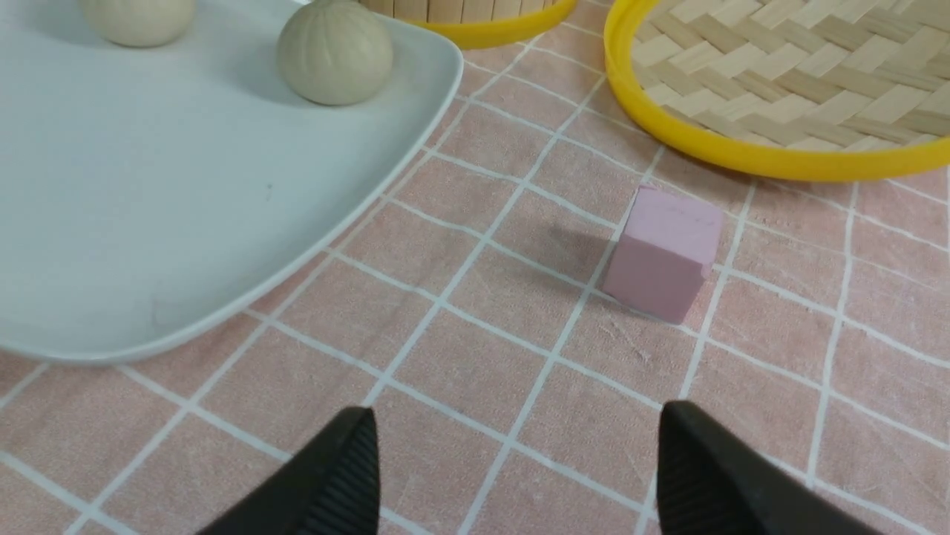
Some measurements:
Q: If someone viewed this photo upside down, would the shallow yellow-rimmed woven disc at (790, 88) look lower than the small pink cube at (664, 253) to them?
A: yes
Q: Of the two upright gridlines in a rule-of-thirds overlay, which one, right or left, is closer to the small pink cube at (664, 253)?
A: right
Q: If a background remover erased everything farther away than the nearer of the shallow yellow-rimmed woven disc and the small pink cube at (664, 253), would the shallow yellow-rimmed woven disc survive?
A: no
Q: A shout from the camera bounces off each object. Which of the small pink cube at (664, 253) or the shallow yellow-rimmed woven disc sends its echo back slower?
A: the shallow yellow-rimmed woven disc
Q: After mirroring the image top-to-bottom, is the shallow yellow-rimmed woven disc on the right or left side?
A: right
